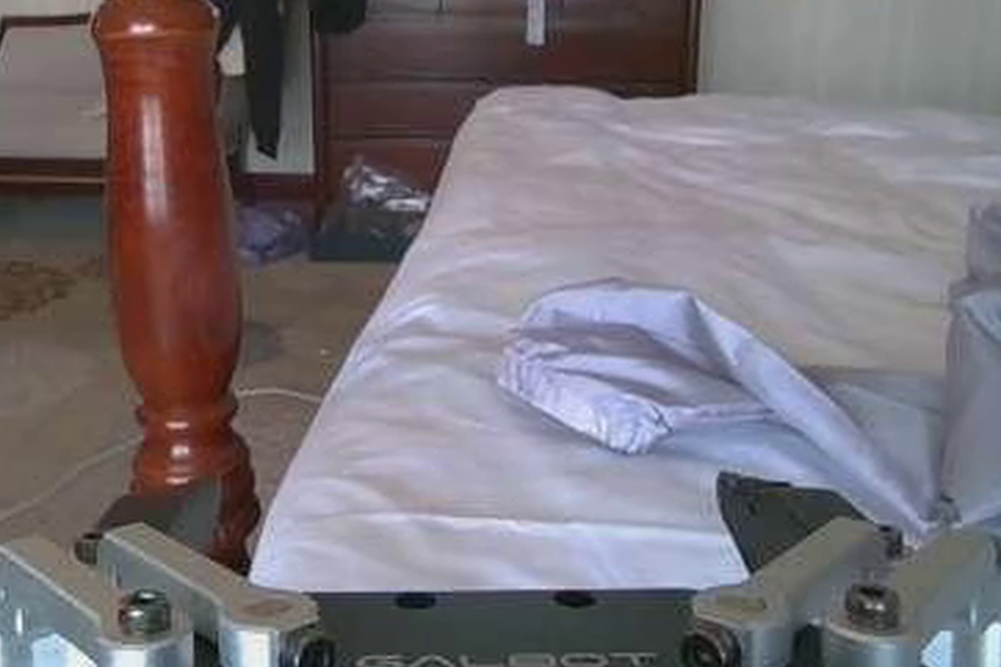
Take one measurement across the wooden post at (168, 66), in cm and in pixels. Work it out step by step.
Real size ≈ 7.4 cm
Edge pixels: (105, 72), (212, 62)
Apparent size = √((212 - 105)² + (72 - 62)²) = 107 px
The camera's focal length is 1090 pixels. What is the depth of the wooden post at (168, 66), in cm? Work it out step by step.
Depth = focal length · real size / apparent size = 1090 · 7.4 / 107 = 75.4 cm
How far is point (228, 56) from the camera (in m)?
3.077
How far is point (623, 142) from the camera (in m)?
1.401
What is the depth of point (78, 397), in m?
2.226
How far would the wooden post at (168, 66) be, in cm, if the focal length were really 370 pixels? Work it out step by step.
Depth = focal length · real size / apparent size = 370 · 7.4 / 107 = 25.6 cm
